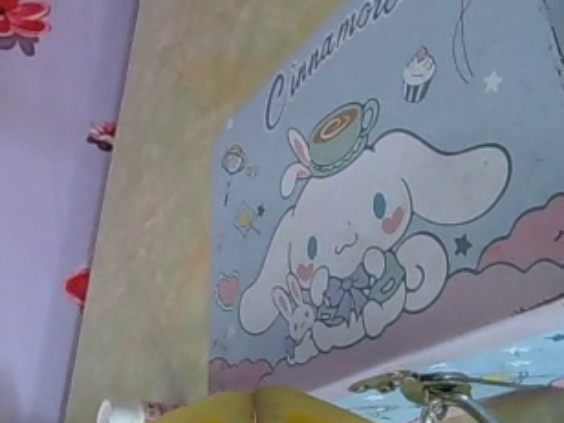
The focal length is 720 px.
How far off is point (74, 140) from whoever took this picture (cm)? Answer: Somewhere near 80 cm.
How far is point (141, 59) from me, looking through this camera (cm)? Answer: Close to 73 cm.
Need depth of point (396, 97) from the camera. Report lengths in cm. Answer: Maybe 21 cm.
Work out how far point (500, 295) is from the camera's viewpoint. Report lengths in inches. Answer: Its depth is about 7 in.
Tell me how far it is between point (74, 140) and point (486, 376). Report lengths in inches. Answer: Just about 26 in.
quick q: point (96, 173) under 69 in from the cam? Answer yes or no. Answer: yes
